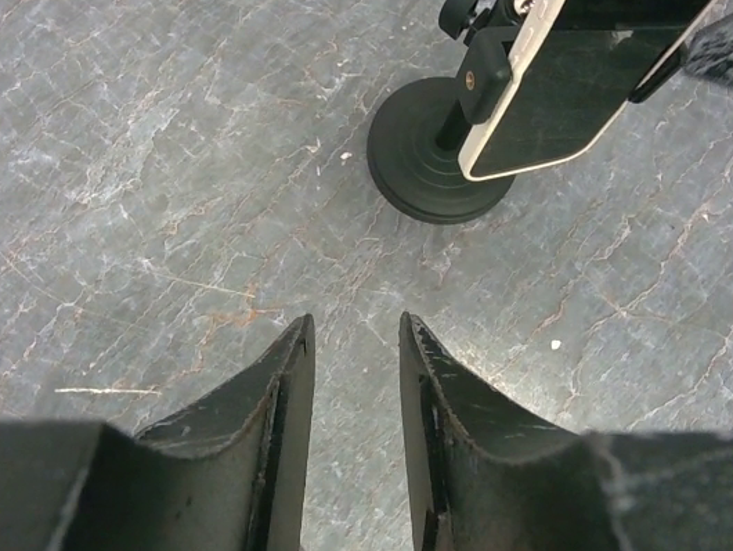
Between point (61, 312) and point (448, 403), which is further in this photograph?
point (61, 312)

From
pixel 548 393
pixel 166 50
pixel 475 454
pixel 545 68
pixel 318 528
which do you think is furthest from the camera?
pixel 166 50

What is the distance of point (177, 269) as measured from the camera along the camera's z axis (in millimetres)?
378

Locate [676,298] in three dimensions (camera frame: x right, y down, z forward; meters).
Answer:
(0.229, 0.017, 0.398)

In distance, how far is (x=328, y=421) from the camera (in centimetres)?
36.8

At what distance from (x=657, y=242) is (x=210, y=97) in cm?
35.2

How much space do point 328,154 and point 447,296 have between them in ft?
0.446

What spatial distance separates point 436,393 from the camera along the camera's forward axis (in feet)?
0.308

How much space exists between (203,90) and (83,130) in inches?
3.62

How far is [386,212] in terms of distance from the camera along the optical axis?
39.5cm

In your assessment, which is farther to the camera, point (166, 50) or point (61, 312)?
point (166, 50)

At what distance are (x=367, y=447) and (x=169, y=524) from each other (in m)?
0.330

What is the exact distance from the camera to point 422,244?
0.392 meters

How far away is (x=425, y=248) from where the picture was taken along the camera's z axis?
0.392 meters

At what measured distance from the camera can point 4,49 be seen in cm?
39.7

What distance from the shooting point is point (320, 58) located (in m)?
0.412

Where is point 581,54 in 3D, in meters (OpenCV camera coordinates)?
(0.083, -0.085, 0.205)

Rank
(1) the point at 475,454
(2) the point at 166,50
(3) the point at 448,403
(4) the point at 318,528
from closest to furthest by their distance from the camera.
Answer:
(1) the point at 475,454 → (3) the point at 448,403 → (4) the point at 318,528 → (2) the point at 166,50

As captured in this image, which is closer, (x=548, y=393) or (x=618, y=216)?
(x=548, y=393)

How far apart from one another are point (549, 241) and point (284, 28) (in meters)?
0.260

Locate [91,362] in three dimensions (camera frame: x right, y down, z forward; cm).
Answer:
(-18.5, 5.8, 36.4)

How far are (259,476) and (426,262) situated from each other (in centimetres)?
32.3

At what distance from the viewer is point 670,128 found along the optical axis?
1.382 feet
